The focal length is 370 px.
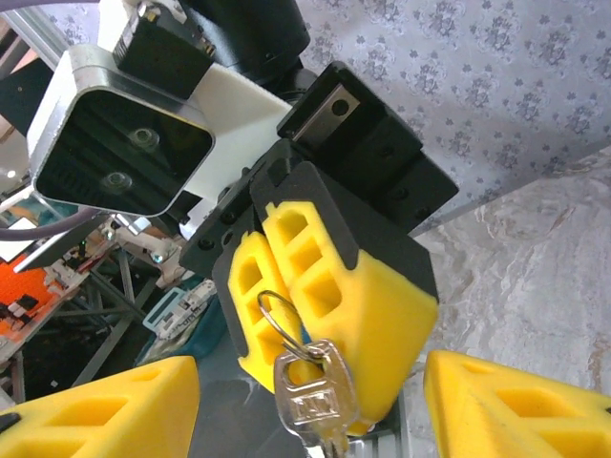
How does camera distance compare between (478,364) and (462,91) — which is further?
(462,91)

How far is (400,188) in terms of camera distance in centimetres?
14.3

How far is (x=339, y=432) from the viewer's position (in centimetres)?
8.0

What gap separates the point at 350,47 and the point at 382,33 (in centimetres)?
5.2

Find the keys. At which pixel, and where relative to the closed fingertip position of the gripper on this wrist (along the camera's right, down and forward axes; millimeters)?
(310, 405), offset (0, 4, -10)

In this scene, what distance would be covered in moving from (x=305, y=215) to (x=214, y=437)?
0.64 meters

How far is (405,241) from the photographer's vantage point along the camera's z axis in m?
0.12

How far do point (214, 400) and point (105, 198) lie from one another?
26.64 inches

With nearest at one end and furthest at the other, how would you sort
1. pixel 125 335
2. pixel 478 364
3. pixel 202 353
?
1. pixel 478 364
2. pixel 202 353
3. pixel 125 335

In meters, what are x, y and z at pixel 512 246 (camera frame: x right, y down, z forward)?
(0.297, 0.025, 0.535)

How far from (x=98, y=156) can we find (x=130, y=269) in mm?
3983

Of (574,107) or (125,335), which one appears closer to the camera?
(574,107)

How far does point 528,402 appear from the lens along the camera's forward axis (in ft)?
0.23

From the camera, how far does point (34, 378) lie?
120.57 inches

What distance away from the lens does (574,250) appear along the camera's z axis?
466 millimetres

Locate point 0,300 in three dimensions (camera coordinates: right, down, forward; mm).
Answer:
(-2579, 595, 3108)

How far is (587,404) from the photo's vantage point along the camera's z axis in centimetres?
6.3

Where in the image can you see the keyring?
[275,320]

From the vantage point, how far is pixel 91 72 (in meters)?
0.09
